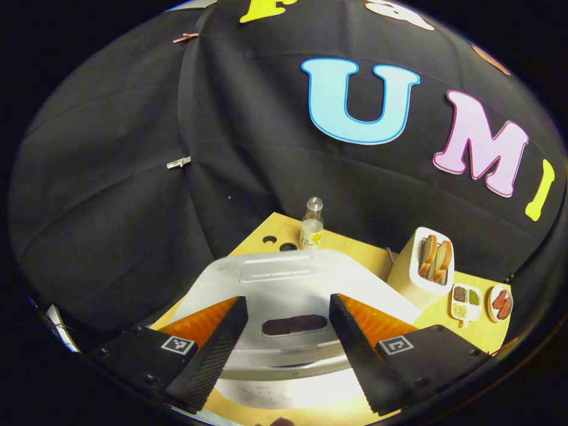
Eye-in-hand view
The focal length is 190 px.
How far is point (240, 250) located from point (390, 183) in millimetres?
506

what is distance of point (426, 247) to the camera
(Unit: millimetres)
319

Measure point (291, 83) to point (426, 247), straight line. (Unit: millimetres)
609

